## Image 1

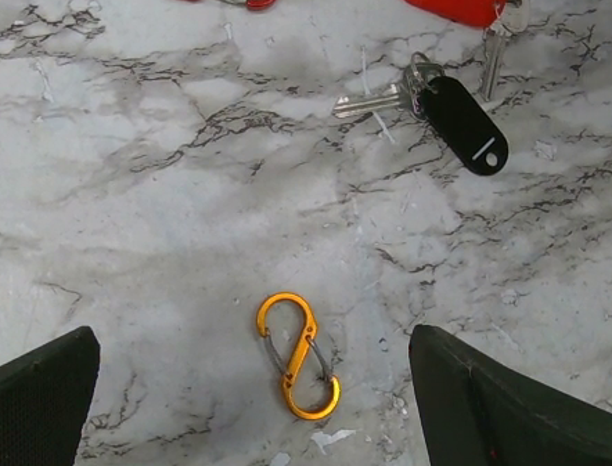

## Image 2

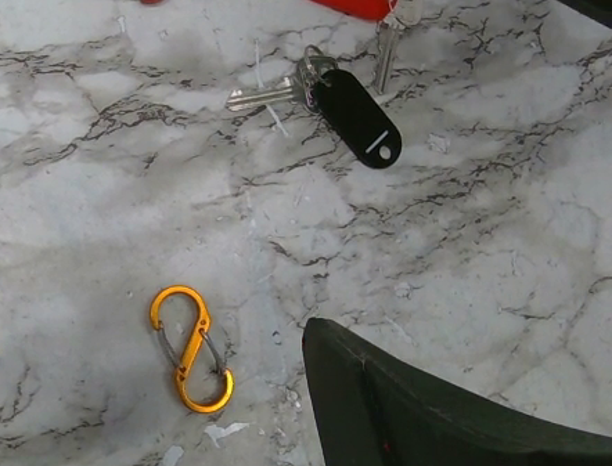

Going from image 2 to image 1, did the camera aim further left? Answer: Yes.
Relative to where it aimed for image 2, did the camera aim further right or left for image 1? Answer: Left.
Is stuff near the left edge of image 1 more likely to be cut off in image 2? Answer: Yes.
